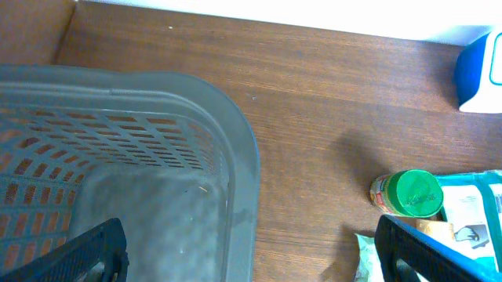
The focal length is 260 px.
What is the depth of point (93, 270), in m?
0.09
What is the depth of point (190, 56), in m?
0.50
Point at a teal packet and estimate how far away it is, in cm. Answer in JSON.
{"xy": [471, 210], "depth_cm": 41.1}
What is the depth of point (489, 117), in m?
0.47
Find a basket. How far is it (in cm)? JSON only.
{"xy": [129, 148], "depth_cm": 31.0}
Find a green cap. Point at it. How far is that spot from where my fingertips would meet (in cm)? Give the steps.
Where the fingertips would meet: pixel (249, 231), depth ≈ 9.5 cm
Green cap: pixel (413, 188), depth ≈ 35.4 cm
Forward = object depth - fingertip depth = 35.4 - 9.5 = 25.9 cm
Right of the fingertips ≈ 22.8 cm
Down from the fingertips ≈ 3.2 cm
Straight-line distance = sqrt(forward^2 + right^2 + down^2) = sqrt(25.9^2 + 22.8^2 + 3.2^2) = 34.7 cm
